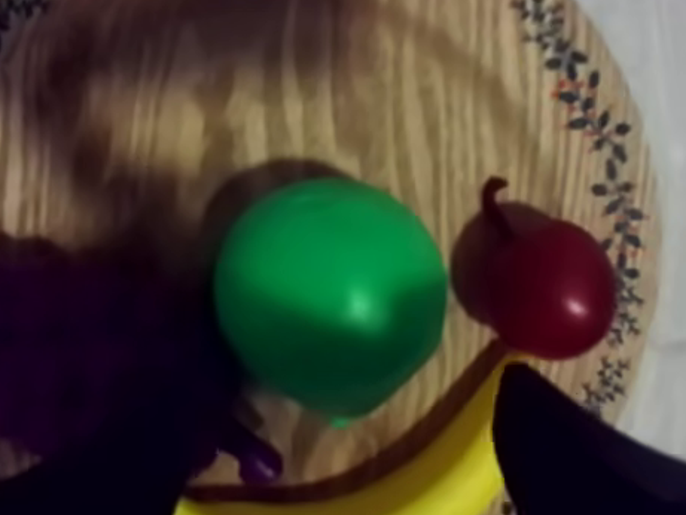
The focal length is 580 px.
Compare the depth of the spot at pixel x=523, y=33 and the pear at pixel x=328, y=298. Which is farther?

the spot at pixel x=523, y=33

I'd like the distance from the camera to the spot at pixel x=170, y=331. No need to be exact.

roughly 161 millimeters

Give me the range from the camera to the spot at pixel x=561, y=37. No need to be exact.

roughly 204 millimeters

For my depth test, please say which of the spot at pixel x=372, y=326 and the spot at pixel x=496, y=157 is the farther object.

the spot at pixel x=496, y=157

